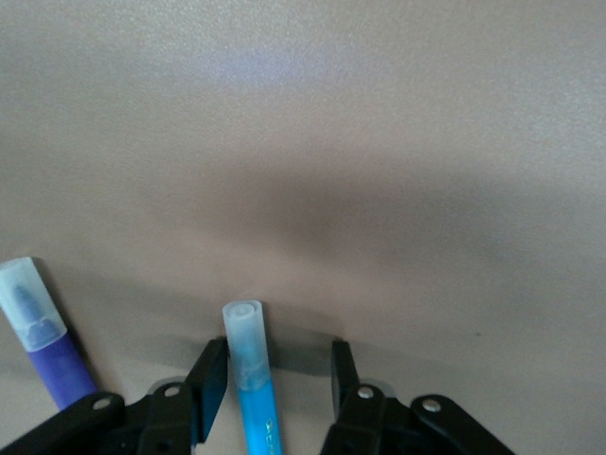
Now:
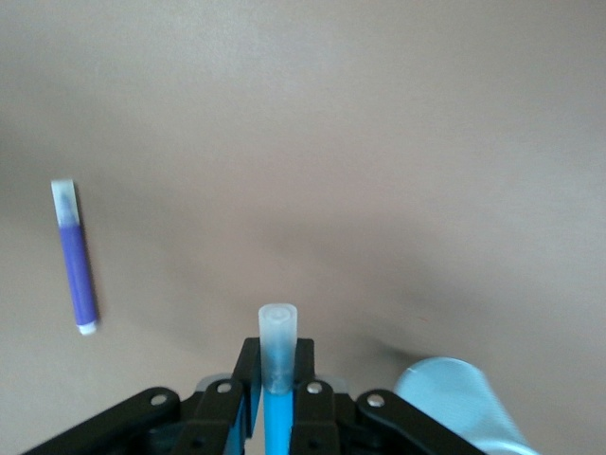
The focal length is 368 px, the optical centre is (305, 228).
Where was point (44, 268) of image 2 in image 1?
[26, 418]
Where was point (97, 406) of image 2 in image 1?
out of view
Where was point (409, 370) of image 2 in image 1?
out of view
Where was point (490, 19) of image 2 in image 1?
out of view
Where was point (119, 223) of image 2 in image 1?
[143, 315]
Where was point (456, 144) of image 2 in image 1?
out of view
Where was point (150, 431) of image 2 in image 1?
on the gripper
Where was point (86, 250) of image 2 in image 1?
[94, 374]
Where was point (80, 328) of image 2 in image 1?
out of view
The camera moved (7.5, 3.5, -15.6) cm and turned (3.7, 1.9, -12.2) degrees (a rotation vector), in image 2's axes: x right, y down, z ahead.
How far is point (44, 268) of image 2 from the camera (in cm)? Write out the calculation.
Match in image 1: (26, 418)
Lens distortion: small
Corrected for the turn = (26, 418) rotated by (-3.7, -1.9, 12.2) degrees = (-42, 385)
Shift in y = 385 - 268 = 117 px
Pixels from centre = 385 - 228 = 157 px
Depth = (focal length × move down - pixels from centre × move ahead) / shift = (368 × 3.5 - 157 × (-15.6)) / 117 = (1288 - (-2449.2)) / 117 = 3737.2 / 117 = 31.9 cm
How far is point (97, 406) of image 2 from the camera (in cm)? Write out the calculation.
Match in image 1: out of view, so can't triangulate
Estimated depth ≈ 35.2 cm
